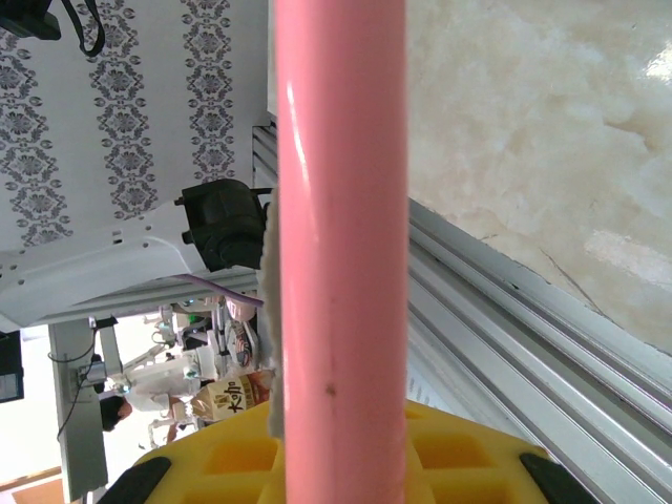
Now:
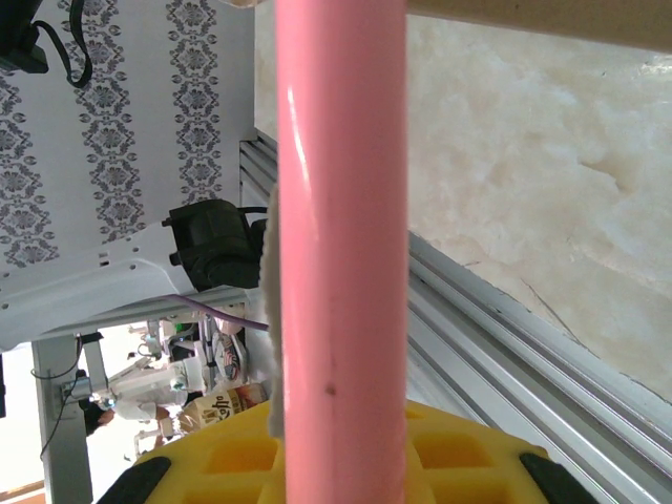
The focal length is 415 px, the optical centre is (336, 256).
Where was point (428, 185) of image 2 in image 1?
[444, 158]
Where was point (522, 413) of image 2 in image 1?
[539, 389]
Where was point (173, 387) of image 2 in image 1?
[186, 375]
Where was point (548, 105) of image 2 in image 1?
[572, 65]
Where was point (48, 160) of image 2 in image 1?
[65, 144]
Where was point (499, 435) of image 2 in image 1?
on the gripper
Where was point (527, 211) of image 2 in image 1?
[548, 178]
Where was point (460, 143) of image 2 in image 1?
[478, 112]
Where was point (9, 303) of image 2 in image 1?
[25, 279]
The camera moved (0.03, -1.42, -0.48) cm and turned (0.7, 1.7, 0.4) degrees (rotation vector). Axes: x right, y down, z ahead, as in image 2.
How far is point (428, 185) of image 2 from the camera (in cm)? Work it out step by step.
Match in image 1: (444, 158)
Lens distortion: small
Corrected for the turn = (444, 158) rotated by (-0.7, -1.7, -0.4) degrees = (430, 163)
Disparity in y = 163 - 185 = -22 px
Pixels from centre = 163 - 256 = -93 px
Depth = (focal length · move down - pixels from centre · move ahead) / disparity = (415 · (-1.42) - (-93) · (-0.48)) / (-22) = (-589.3 - 44.64) / (-22) = -633.94 / (-22) = 28.8 cm
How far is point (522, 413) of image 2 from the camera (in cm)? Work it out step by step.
Match in image 1: (539, 389)
Lens distortion: small
Corrected for the turn = (539, 389) rotated by (-0.7, -1.7, -0.4) degrees = (526, 391)
Disparity in y = 391 - 413 = -22 px
Pixels from centre = 391 - 256 = 135 px
Depth = (focal length · move down - pixels from centre · move ahead) / disparity = (415 · (-1.42) - 135 · (-0.48)) / (-22) = (-589.3 - (-64.8)) / (-22) = -524.5 / (-22) = 23.8 cm
